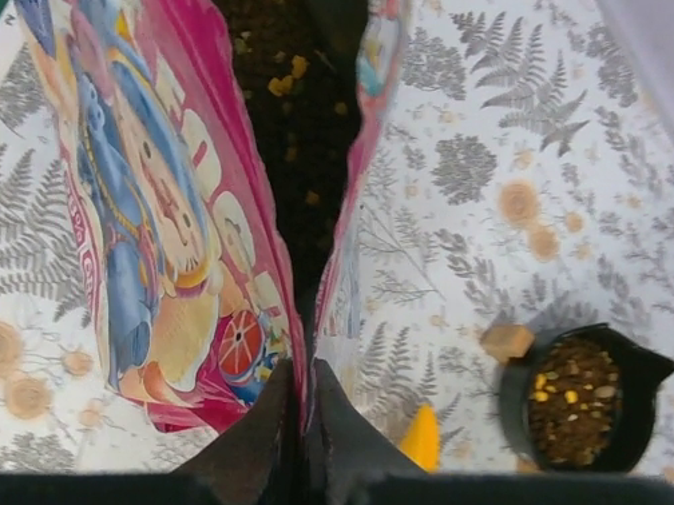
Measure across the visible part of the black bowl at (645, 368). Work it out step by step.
True size: about 13.2 cm
Edges: (503, 370), (653, 426)
Apparent size = sqrt((653 - 503)^2 + (426 - 370)^2) = 160 px
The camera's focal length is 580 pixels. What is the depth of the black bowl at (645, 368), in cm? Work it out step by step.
Distance from the camera = focal length * true size / apparent size = 580 * 13.2 / 160 = 47.9 cm
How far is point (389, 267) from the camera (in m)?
0.465
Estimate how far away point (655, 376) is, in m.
0.455
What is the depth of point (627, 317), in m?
0.525
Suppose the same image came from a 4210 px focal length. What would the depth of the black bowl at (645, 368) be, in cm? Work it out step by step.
Distance from the camera = focal length * true size / apparent size = 4210 * 13.2 / 160 = 347.3 cm
